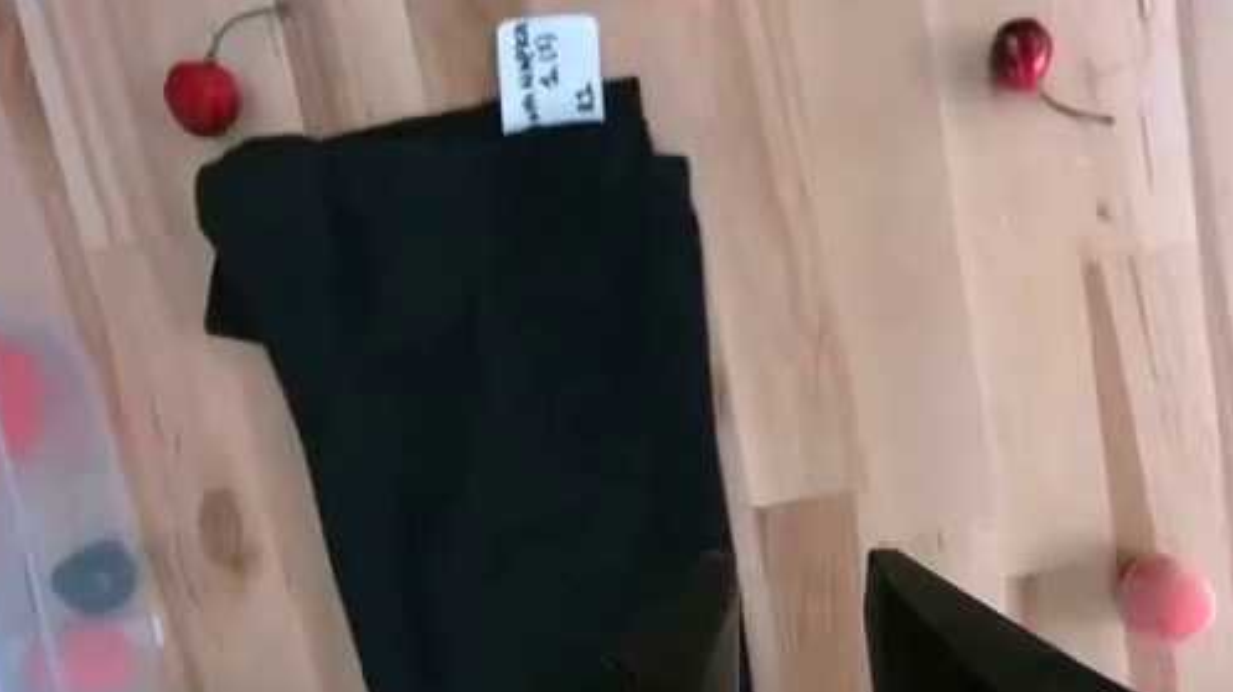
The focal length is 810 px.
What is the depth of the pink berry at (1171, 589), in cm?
28.7
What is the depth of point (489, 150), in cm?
27.5
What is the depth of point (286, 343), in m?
0.270
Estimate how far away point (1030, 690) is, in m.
0.067
